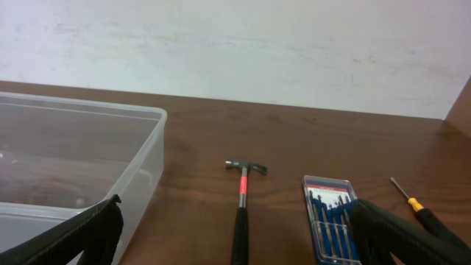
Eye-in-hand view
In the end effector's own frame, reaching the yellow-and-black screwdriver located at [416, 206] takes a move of 25 cm to the right, 16 cm down and 19 cm forward.
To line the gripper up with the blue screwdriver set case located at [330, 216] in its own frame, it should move 13 cm to the right and 16 cm down.
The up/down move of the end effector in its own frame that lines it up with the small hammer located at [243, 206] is 15 cm down.
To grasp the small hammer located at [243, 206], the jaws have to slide right.
